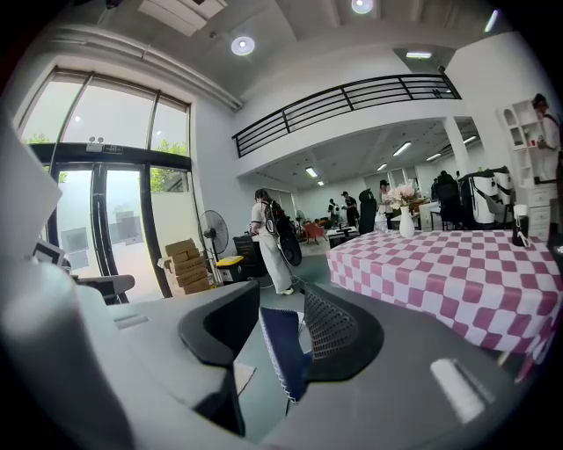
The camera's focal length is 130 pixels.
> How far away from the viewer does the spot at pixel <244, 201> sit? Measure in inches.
122.0
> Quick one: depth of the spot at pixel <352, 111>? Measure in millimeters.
1852
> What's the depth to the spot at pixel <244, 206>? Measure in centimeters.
303.9
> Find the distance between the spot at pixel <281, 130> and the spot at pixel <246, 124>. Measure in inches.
41.5
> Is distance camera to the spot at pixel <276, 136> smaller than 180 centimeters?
no
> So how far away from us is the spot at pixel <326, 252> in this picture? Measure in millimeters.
909
